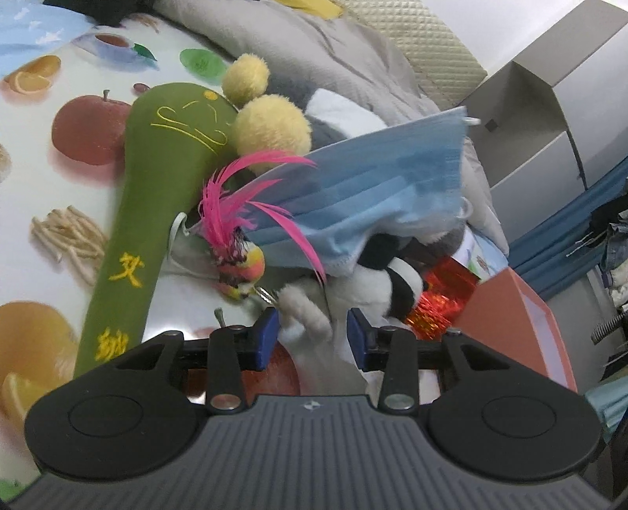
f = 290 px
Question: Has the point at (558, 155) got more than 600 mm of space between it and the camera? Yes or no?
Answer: Yes

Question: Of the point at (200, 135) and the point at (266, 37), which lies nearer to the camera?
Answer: point at (200, 135)

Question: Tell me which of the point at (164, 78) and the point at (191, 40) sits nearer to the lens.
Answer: point at (164, 78)

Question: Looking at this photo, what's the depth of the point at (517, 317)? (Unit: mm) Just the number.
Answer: 239

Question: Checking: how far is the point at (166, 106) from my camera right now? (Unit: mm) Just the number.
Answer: 169

